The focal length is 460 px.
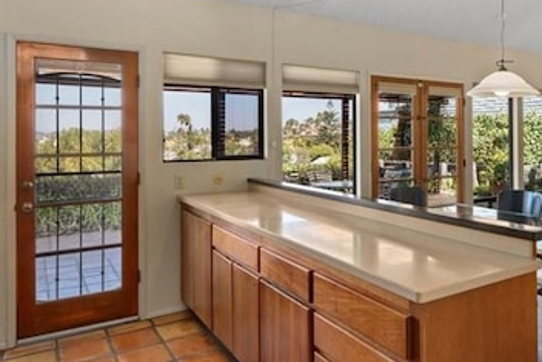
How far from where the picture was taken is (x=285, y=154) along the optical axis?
4407 millimetres

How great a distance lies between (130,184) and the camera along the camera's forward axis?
12.2 ft

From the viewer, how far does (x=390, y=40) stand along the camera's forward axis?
4.60 meters

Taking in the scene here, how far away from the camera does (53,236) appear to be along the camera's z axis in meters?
3.56

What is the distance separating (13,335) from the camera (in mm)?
3466

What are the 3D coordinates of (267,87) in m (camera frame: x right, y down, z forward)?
(-0.02, -0.83, 4.06)

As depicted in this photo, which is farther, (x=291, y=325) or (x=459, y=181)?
(x=459, y=181)

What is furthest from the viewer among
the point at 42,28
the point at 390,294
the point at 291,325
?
the point at 42,28

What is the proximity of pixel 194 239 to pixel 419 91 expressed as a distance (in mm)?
2893

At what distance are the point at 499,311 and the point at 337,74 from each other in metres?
3.16

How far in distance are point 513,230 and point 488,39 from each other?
4.02 m

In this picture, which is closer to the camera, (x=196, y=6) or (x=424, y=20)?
(x=196, y=6)

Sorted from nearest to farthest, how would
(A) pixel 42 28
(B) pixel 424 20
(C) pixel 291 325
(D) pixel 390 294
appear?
(D) pixel 390 294 → (C) pixel 291 325 → (A) pixel 42 28 → (B) pixel 424 20

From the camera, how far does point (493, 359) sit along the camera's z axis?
5.35ft

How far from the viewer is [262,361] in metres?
2.50

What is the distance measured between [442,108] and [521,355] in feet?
12.5

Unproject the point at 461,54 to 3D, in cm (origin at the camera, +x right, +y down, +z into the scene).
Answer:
(222, -147, 505)

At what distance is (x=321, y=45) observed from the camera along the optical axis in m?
4.26

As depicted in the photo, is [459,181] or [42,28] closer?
[42,28]

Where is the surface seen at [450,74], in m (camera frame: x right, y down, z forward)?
(2.06, -1.22, 5.00)

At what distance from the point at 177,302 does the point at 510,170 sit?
4375mm

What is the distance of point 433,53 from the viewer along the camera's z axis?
488cm

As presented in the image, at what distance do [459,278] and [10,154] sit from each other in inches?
118
